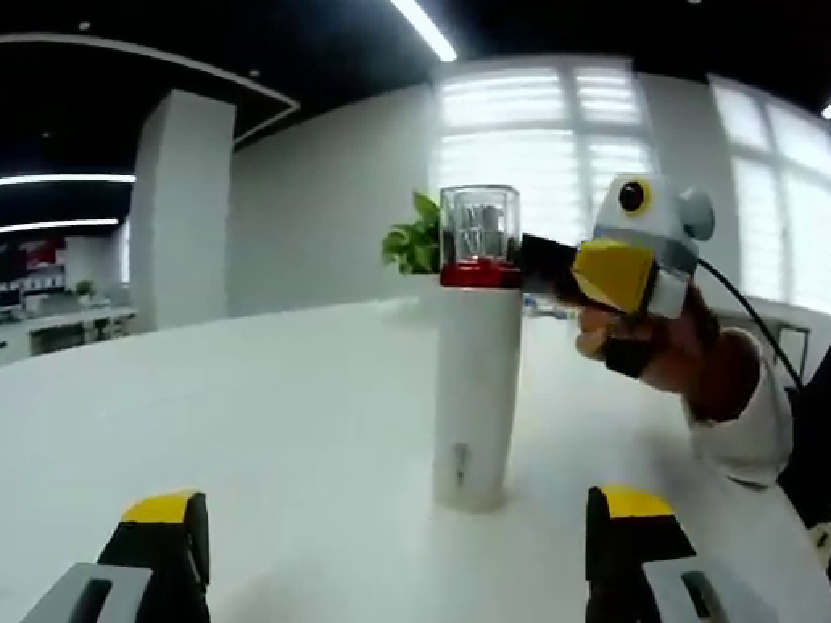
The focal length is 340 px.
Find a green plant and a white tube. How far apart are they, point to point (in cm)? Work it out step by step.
Green plant: pixel (409, 245), depth: about 103.9 cm
White tube: pixel (480, 319), depth: about 15.0 cm
Offset in the image plane: about 28.4 cm
Depth offset = 103.9 - 15.0 = 88.9 cm
Total distance = sqrt(offset in the image plane^2 + depth offset^2) = sqrt(28.4^2 + 88.9^2) = 93.3 cm
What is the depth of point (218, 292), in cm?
280.5
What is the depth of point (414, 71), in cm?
238.2
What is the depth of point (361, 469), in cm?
22.1
